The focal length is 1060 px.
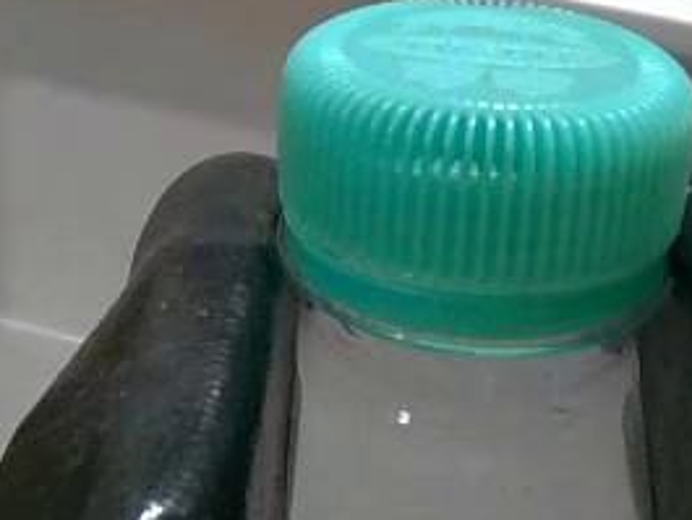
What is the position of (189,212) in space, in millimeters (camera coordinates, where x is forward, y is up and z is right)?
(82, 4, -12)

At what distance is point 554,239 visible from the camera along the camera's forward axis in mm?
69

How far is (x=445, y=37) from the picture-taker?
0.080 meters

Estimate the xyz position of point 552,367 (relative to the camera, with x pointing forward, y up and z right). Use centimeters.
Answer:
(7.8, -0.8, 1.5)

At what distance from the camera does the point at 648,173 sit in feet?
0.231

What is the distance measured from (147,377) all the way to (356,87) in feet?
0.076

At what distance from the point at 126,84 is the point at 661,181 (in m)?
0.307

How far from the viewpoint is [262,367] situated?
2.65 inches

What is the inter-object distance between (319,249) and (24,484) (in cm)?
2.5

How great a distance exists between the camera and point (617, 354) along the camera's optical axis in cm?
8.0

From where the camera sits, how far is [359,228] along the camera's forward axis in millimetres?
71

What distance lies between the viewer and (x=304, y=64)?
7.5cm

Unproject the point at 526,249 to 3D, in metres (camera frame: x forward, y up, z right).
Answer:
(0.069, 0.001, 0.012)

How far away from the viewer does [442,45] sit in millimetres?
78

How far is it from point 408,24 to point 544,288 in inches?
0.97

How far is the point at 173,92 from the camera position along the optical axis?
354mm

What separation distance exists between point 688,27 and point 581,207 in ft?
0.659
